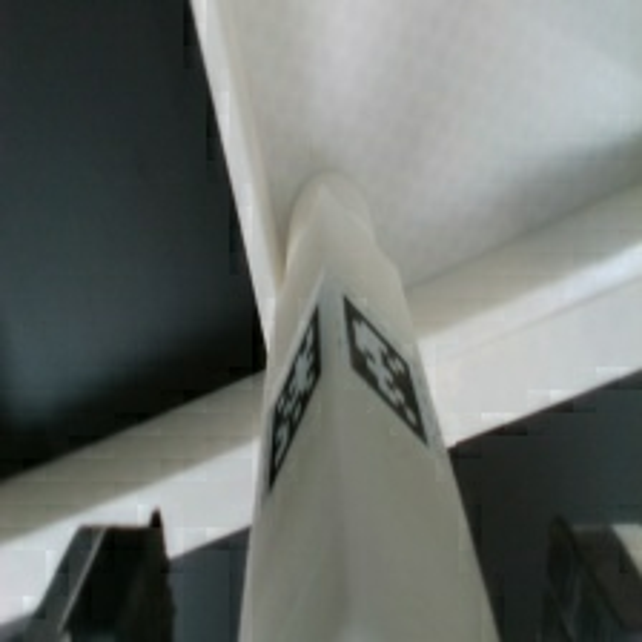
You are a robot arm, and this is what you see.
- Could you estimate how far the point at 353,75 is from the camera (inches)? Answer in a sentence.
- Seen from the camera, the point at 353,75 lies at a depth of 6.4 inches.
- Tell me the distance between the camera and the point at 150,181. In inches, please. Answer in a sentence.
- Looking through the camera, the point at 150,181 is about 6.8 inches away.
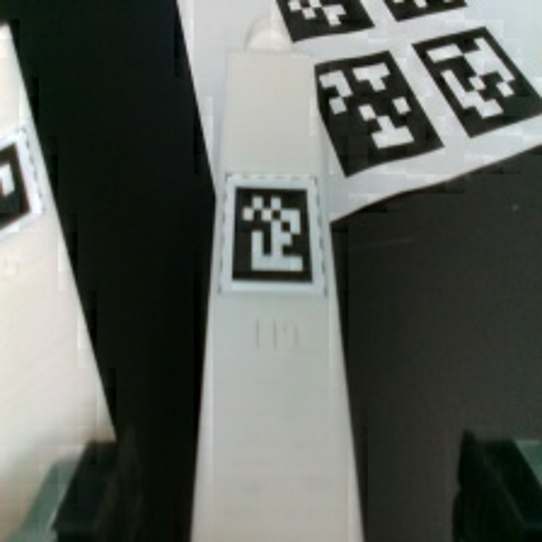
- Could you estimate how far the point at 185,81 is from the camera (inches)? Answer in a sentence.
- Seen from the camera, the point at 185,81 lies at a depth of 7.2 inches.
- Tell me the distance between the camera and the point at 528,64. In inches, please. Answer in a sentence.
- Looking through the camera, the point at 528,64 is about 7.8 inches away.
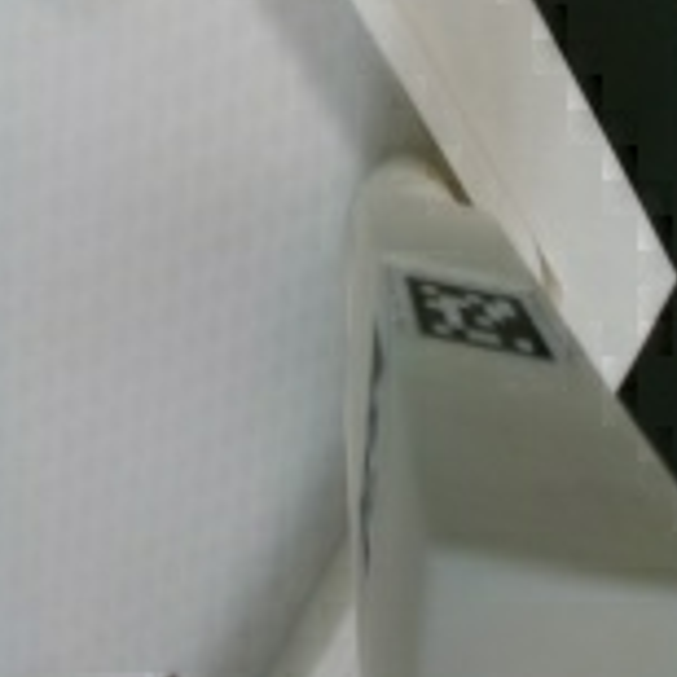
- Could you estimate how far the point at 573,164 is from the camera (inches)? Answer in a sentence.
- Seen from the camera, the point at 573,164 lies at a depth of 6.4 inches.
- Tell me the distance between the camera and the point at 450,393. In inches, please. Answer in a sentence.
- Looking through the camera, the point at 450,393 is about 3.3 inches away.
